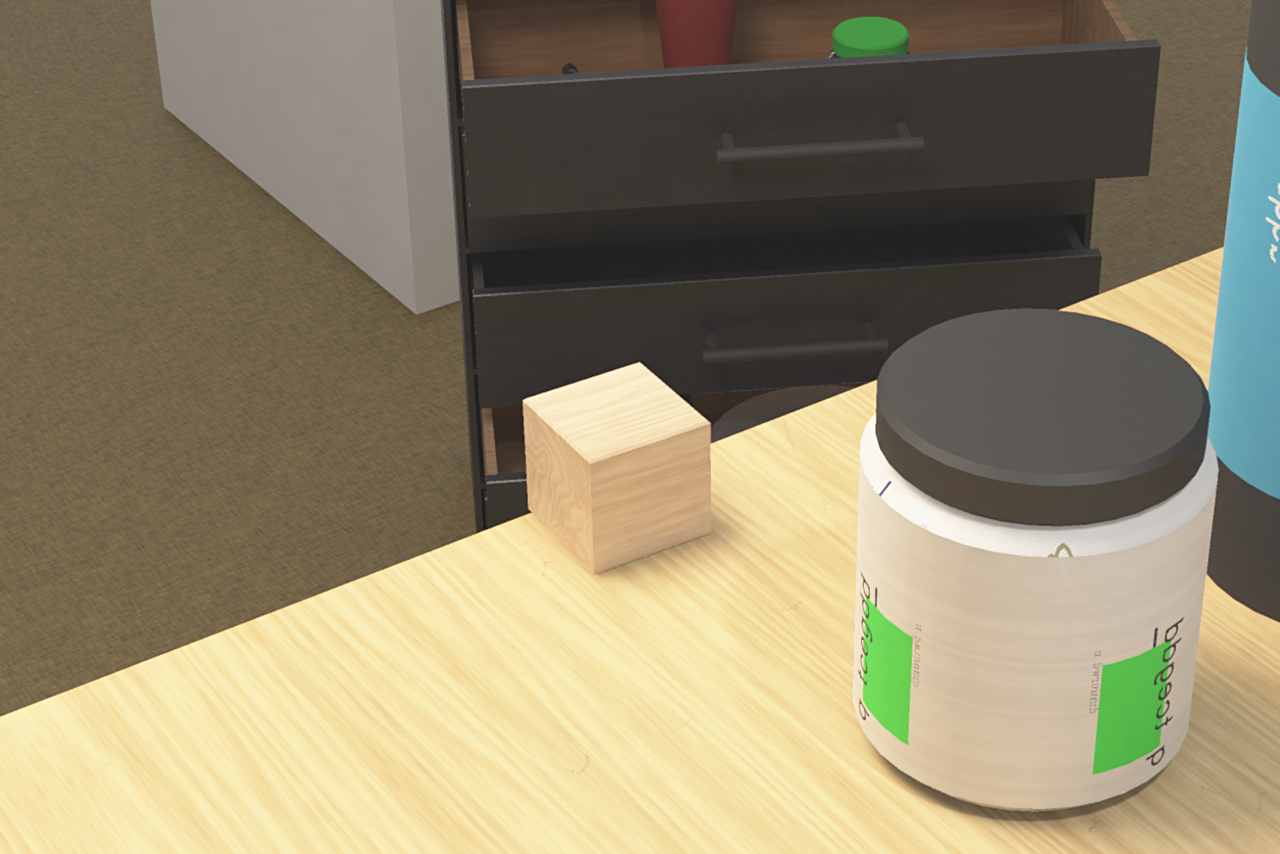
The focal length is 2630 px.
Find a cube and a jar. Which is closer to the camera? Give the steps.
Cube: pixel (618, 467), depth ≈ 75.3 cm
Jar: pixel (1032, 557), depth ≈ 62.7 cm
Compare the depths: 62.7 < 75.3
Closer: jar
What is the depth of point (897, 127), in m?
1.911
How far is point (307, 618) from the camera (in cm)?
75.3
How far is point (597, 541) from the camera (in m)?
0.762
